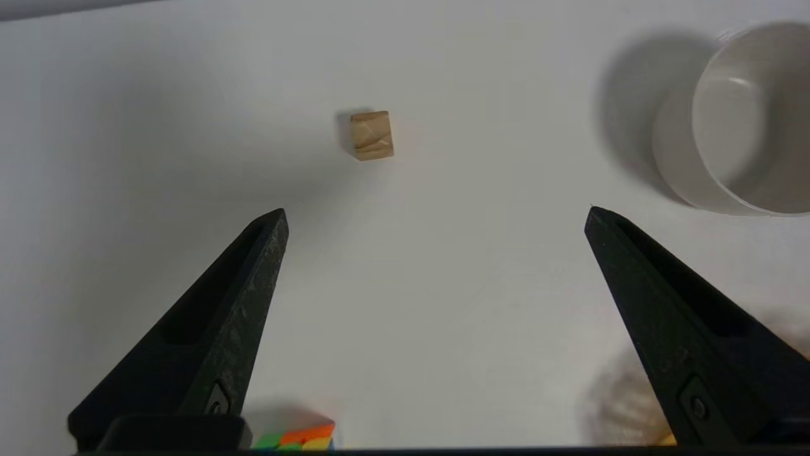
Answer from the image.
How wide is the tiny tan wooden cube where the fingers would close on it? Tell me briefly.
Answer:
It's about 2.5 cm across.
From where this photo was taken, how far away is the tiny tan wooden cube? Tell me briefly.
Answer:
26.4 cm from the camera.
